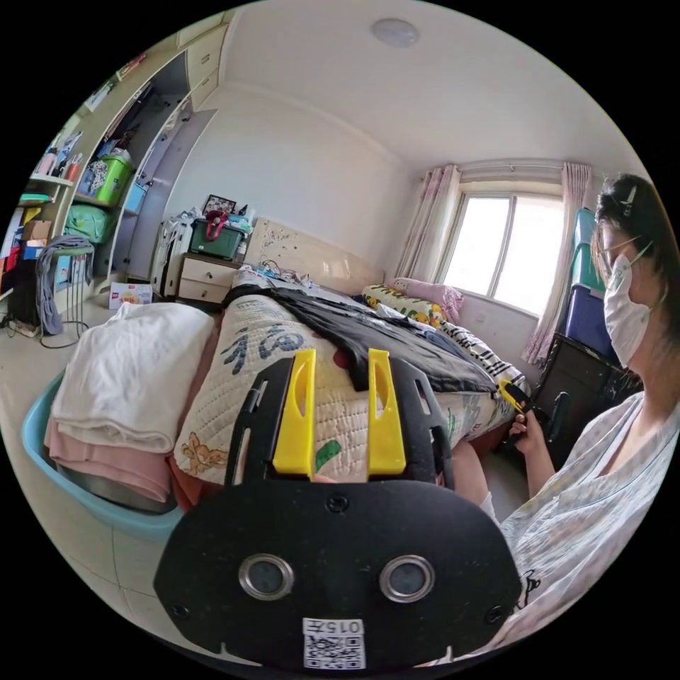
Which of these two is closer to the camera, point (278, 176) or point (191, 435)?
point (191, 435)

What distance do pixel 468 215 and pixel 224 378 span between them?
373.1 cm

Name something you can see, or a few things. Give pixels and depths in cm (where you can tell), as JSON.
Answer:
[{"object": "black short sleeve shirt", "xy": [411, 347]}, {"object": "person", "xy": [602, 467]}, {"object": "blue basket", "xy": [42, 453]}, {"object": "quilted bed", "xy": [262, 340], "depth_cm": 25.0}]

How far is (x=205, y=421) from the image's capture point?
6.66 inches

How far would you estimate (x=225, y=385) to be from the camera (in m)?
0.18

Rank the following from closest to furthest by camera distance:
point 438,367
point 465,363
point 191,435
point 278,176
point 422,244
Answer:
1. point 191,435
2. point 438,367
3. point 465,363
4. point 278,176
5. point 422,244

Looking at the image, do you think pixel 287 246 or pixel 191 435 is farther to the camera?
pixel 287 246

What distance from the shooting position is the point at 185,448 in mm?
165

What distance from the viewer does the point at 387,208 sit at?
2.92m

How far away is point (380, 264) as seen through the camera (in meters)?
3.37

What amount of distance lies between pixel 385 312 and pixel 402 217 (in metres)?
2.98

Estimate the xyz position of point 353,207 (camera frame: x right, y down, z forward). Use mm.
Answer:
(180, -2186, 2683)

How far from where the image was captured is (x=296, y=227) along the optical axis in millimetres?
2469

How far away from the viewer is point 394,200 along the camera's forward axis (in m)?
2.89

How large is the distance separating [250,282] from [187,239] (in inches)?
55.89

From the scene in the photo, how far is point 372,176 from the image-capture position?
2.52 m

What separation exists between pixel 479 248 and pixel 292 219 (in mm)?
2699

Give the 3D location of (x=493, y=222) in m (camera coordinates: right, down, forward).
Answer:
(2.185, -1.794, 2.032)
